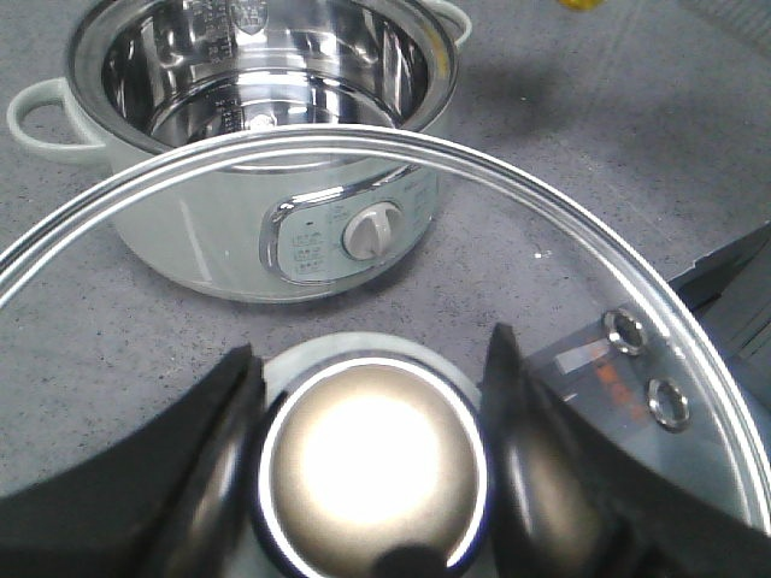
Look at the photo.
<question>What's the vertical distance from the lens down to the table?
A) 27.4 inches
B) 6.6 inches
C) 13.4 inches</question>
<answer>C</answer>
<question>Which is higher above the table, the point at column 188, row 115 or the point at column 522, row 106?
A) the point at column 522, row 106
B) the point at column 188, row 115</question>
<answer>B</answer>
